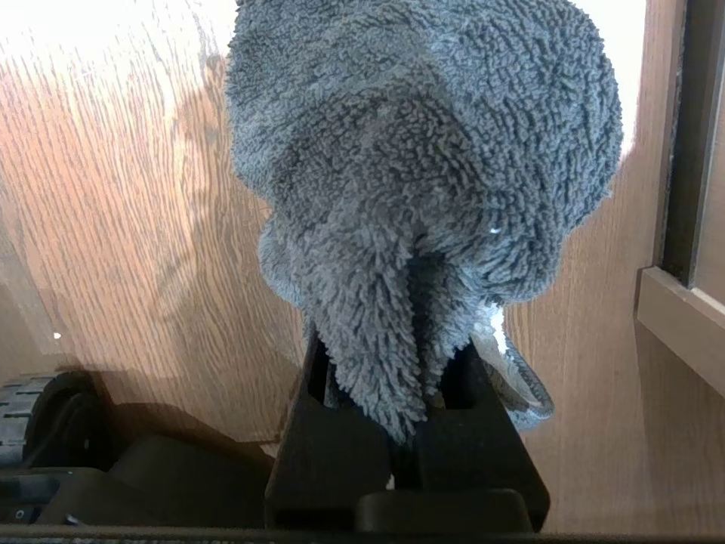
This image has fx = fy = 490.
Of the point at (251, 315) and the point at (696, 387), the lower depth value goes to the point at (251, 315).
The range from the camera to the point at (555, 468) is 24 inches.
Of the two, the point at (673, 264) and the point at (60, 50), the one nearest the camera is the point at (60, 50).
The point at (176, 194) appears at a camera distance of 18 inches.
